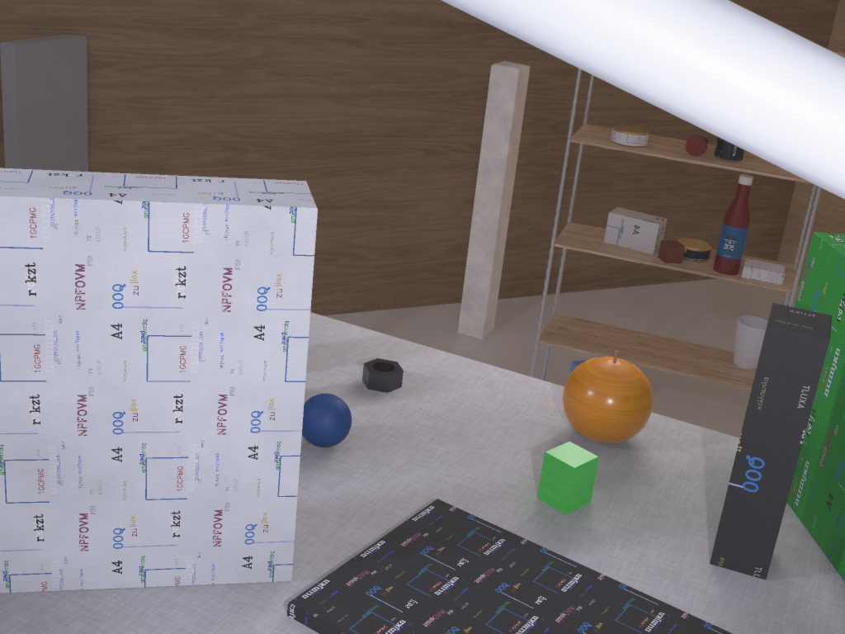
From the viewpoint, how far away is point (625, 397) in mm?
907

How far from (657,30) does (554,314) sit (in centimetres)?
260.0

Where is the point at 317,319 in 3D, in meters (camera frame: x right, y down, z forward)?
(-0.107, 0.003, 1.127)

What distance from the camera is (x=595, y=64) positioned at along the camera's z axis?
1.250 ft

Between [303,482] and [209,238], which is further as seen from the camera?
[303,482]

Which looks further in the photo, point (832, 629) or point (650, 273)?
point (650, 273)

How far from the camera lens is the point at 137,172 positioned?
3016 mm

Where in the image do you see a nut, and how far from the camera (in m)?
(382,375), 0.985 m

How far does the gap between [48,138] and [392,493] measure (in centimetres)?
222.4

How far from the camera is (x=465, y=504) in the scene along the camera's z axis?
2.729 feet

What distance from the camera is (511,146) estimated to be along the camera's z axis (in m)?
3.193

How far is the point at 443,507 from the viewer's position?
0.808 m

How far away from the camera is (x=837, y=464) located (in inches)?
31.76

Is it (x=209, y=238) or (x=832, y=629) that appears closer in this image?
(x=209, y=238)

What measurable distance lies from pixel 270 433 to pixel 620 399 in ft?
1.124

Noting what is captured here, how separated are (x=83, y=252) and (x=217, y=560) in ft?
0.722

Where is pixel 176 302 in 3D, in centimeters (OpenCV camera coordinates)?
(-14.0, -0.8, 63.1)

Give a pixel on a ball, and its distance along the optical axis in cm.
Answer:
(326, 420), 86.5 cm

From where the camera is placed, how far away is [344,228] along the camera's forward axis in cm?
337.4
